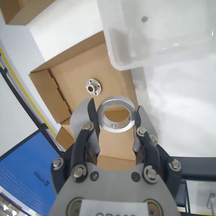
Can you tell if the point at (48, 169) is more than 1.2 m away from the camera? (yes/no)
Yes

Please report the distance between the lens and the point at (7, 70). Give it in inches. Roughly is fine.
Depth: 60 in.

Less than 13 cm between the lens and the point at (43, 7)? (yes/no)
No

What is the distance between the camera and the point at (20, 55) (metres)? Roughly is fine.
Estimated at 1.23 m.

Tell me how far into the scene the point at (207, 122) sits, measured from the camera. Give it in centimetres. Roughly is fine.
The point at (207, 122) sits about 24 cm away.

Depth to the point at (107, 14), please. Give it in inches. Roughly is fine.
Looks like 7 in.

